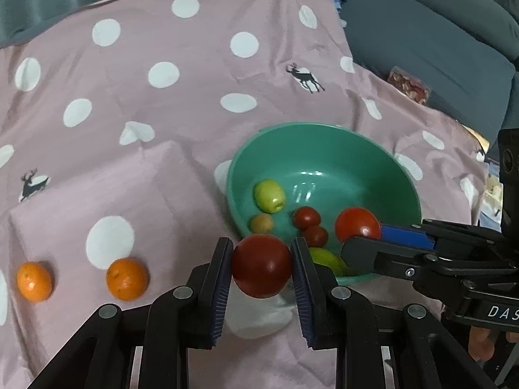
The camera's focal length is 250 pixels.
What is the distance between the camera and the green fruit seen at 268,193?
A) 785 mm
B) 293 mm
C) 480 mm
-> B)
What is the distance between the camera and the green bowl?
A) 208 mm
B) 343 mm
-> B)
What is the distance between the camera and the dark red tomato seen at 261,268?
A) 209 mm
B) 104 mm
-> B)
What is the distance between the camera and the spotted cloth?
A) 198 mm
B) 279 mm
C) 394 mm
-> C)
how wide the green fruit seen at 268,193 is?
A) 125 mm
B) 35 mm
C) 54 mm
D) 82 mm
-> B)
